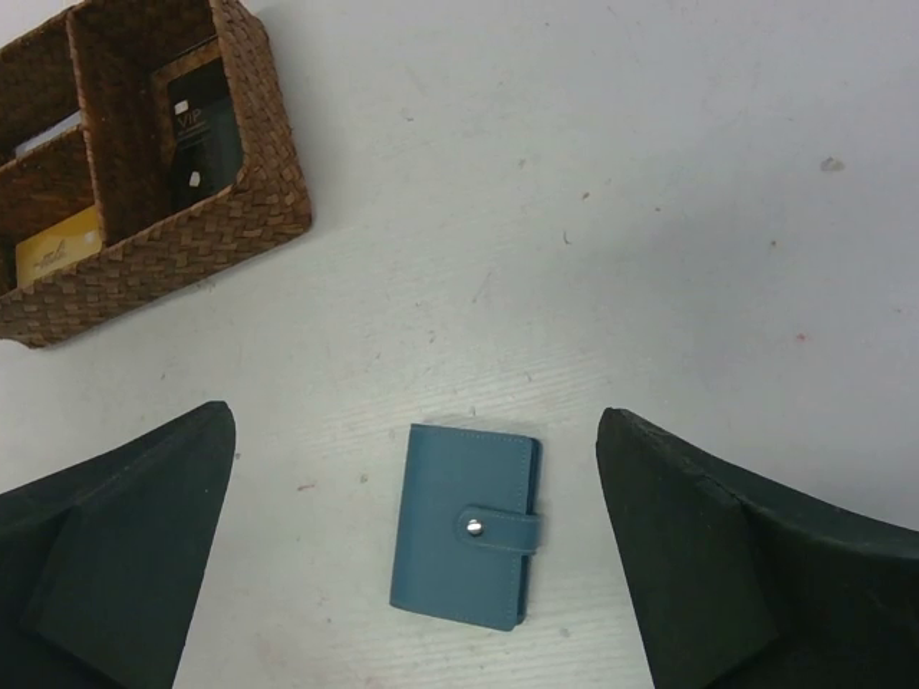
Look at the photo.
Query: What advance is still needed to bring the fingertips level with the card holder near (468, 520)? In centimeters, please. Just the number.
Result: 6.4
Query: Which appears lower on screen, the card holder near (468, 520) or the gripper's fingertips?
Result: the card holder near (468, 520)
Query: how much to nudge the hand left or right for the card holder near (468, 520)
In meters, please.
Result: 0.027 to the right
